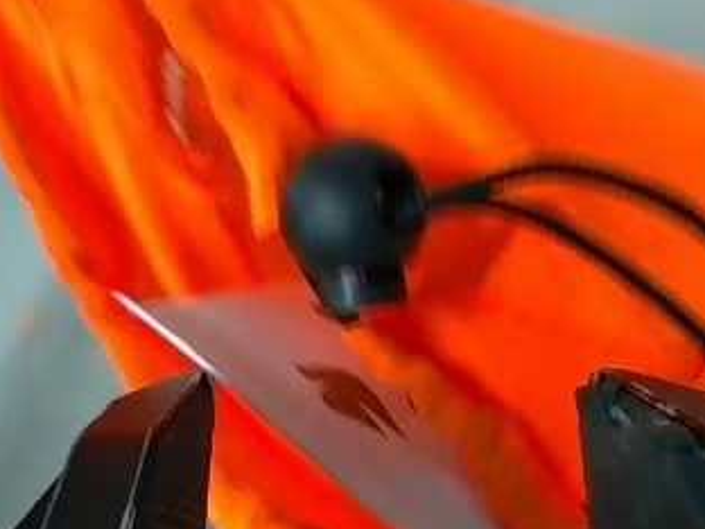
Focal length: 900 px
[request] Measured from the camera, is the round bead near (355, 213) farther than the point at (170, 403)?
[reply] Yes
[request] How far into the scene is the point at (392, 392), counting from the camera? Round it.
[reply] Roughly 15 cm
[request] What is the depth value of the point at (692, 471)? Round it.
[reply] Roughly 7 cm
[request] The point at (335, 295): less than 7.1 cm from camera?
[reply] No
[request] Estimate the distance between the camera and the point at (439, 394). Round it.
[reply] Roughly 16 cm
[request] I'm trying to figure out if the point at (701, 498) or the point at (333, 195) is closer to the camera. Which?
[reply] The point at (701, 498)
[request] Give me the direct distance from the round bead near (355, 213) to the point at (170, 403). Round it.
[reply] Roughly 5 cm
